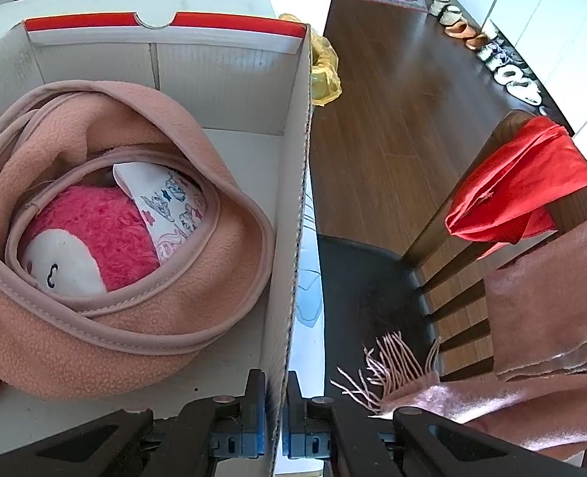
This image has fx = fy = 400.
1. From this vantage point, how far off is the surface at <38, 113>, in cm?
about 16.3 cm
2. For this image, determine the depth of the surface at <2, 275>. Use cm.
about 12.3 cm
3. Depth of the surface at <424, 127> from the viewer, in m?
about 1.491 m
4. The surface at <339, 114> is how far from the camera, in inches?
about 56.6 in
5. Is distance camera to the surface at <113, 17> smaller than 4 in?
no
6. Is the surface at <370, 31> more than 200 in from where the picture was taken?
no
